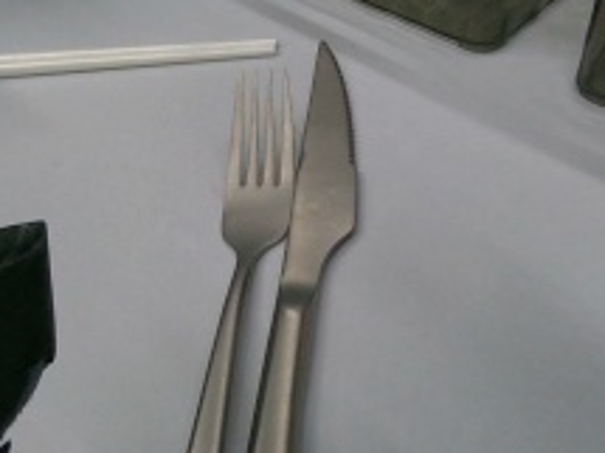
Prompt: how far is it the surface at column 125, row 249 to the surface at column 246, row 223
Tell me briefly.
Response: Somewhere around 4.1 centimetres.

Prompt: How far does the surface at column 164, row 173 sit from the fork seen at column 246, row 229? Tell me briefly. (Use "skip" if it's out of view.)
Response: Around 4.4 centimetres.

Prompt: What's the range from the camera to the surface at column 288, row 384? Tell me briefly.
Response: Somewhere near 16.1 centimetres.

